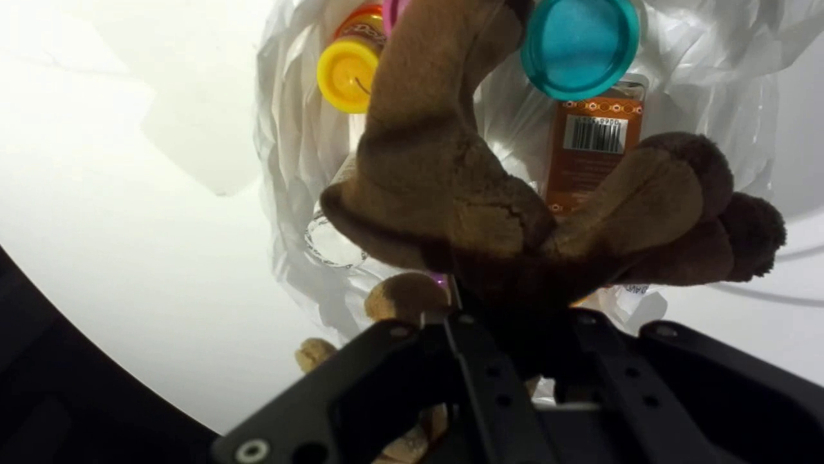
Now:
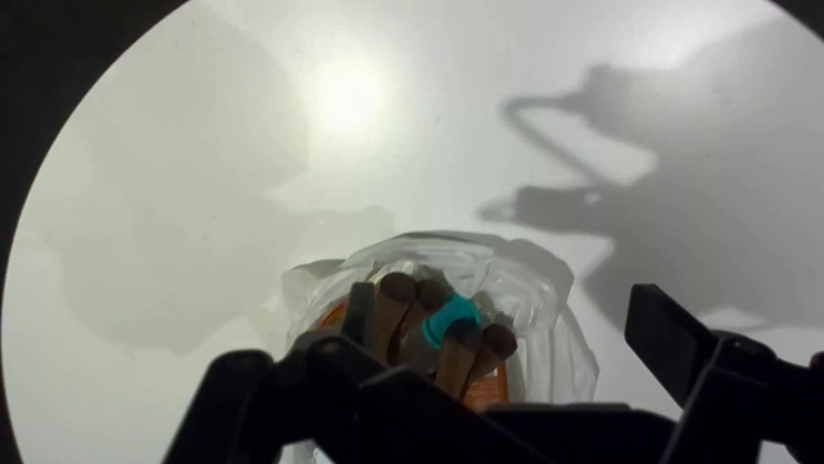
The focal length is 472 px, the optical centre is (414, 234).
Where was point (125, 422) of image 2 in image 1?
[57, 154]
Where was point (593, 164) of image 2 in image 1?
out of view
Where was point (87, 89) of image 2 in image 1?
out of view
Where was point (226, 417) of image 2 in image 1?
on the gripper
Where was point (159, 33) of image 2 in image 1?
out of view
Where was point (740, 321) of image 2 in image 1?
out of view
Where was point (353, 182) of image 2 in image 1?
out of view
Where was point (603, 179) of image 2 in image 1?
out of view
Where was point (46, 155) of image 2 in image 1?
out of view
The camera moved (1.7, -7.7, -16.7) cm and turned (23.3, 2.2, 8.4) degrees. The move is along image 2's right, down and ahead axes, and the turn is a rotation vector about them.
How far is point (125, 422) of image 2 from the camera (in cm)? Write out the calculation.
Match in image 1: (57, 154)
Lens distortion: small
With the camera's turn undone = (57, 154) rotated by (-23.3, -2.2, -8.4) degrees = (19, 408)
Parallax in x = 19 - 125 = -106 px
Pixels from centre = 19 - 414 = -395 px
Depth = (focal length * move right - pixels from centre * move ahead) / parallax = (472 * 1.7 - (-395) * (-16.7)) / (-106) = (802.4 - 6596.5) / (-106) = -5794.1 / (-106) = 54.7 cm
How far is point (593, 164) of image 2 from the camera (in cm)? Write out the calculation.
Match in image 1: out of view, so can't triangulate
Depth by eye: about 41.0 cm
